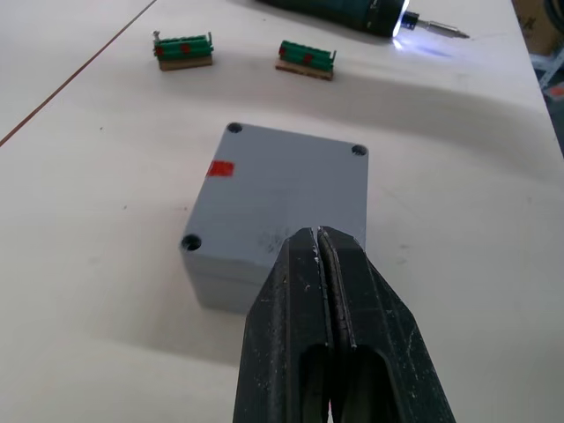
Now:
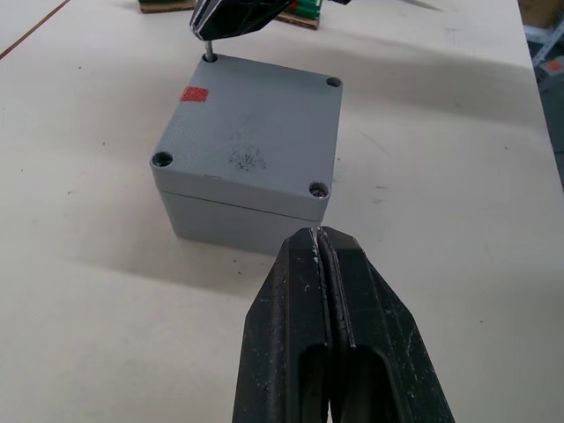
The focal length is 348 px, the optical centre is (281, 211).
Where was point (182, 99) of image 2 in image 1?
[209, 174]
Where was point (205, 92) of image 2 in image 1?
[231, 165]
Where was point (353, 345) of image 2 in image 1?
on the gripper
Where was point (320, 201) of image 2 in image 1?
hidden
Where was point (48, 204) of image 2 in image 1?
[71, 275]
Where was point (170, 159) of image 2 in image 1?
[199, 241]
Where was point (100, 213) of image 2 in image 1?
[123, 284]
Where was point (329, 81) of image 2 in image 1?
[354, 149]
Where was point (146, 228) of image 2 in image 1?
[170, 299]
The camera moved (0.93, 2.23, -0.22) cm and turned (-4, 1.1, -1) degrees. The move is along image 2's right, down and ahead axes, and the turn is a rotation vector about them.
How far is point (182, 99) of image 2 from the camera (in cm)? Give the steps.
In image 1: (209, 174)
Lens distortion: small
Corrected for the turn = (209, 174) rotated by (4, -1.1, 1) degrees = (202, 148)
Disparity in y = 148 − 99 = 49 px
Pixels from centre = 148 − 211 = -63 px
Depth = (focal length × move down − pixels from centre × move ahead) / disparity = (348 × 2.23 − (-63) × (-0.22)) / 49 = (776.04 − 13.86) / 49 = 762.18 / 49 = 15.6 cm
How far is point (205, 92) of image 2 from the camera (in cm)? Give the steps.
In image 1: (231, 165)
Lens distortion: small
Corrected for the turn = (231, 165) rotated by (4, -1.1, 1) degrees = (225, 139)
Disparity in y = 139 − 92 = 47 px
Pixels from centre = 139 − 211 = -72 px
Depth = (focal length × move down − pixels from centre × move ahead) / disparity = (348 × 2.23 − (-72) × (-0.22)) / 47 = (776.04 − 15.84) / 47 = 760.2 / 47 = 16.2 cm
